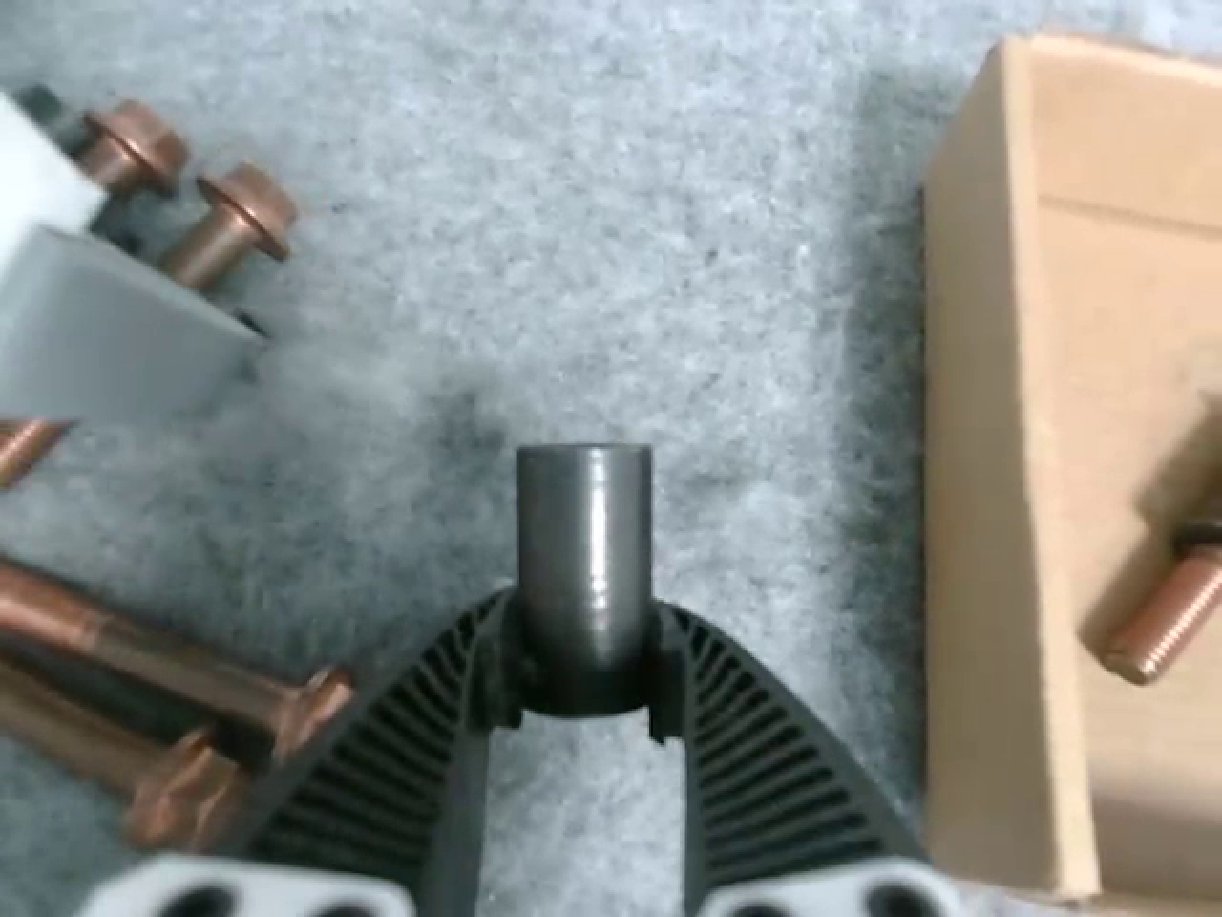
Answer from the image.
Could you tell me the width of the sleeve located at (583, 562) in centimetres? ~1.8 cm
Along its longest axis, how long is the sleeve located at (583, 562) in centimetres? ~3.7 cm
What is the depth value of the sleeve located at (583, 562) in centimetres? ~11.6 cm
